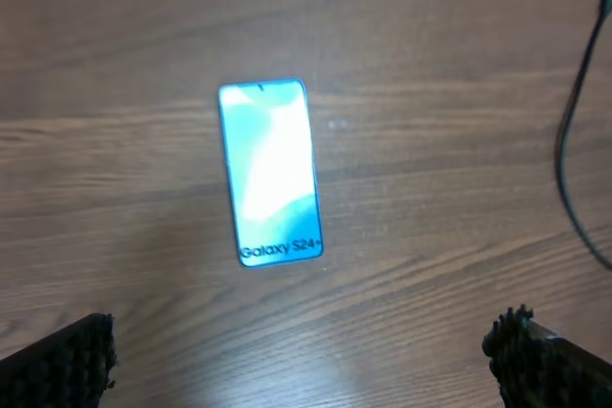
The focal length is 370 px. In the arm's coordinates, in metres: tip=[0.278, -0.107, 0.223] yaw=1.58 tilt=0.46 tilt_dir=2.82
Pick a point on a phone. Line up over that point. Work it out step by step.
Phone: at (263, 107)
Where the gripper would land: (248, 237)
Error right in the picture: about 0.013 m
Error up in the picture: about 0.113 m
Picture right, in the arm's axes = (cos(yaw), sin(yaw)) = (cos(1.58), sin(1.58)) = (-0.009, 1.000)
Picture up, in the arm's axes = (-sin(yaw), cos(yaw)) = (-1.000, -0.009)
Move = error right * picture right + error up * picture up = 0.013 * (-0.009, 1.000) + 0.113 * (-1.000, -0.009) = (-0.113, 0.012) m
Target = tip + move = (0.278, -0.107) + (-0.113, 0.012) = (0.165, -0.095) m
Distance to move = sqrt((-0.113)^2 + 0.012^2) = 0.114 m
Lined up before the move (within 0.02 m)? 0.114 >= 0.02, so no
